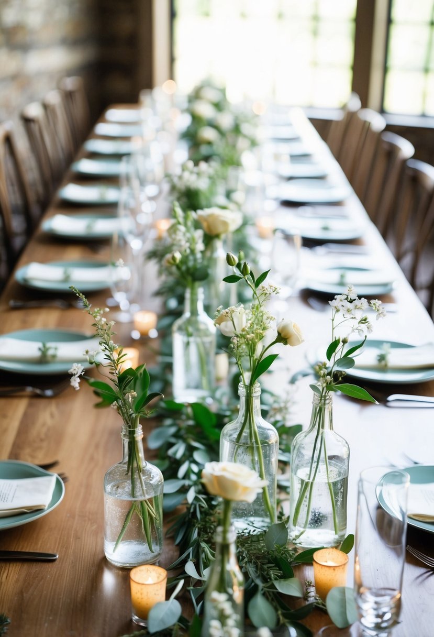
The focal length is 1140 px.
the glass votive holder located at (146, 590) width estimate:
0.05 m
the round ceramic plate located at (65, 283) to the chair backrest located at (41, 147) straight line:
1.79 m
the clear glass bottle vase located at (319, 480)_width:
0.08 m
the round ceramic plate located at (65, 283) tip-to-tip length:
0.21 m
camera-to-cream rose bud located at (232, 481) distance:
1.40 m
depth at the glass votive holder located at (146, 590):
1.55 m
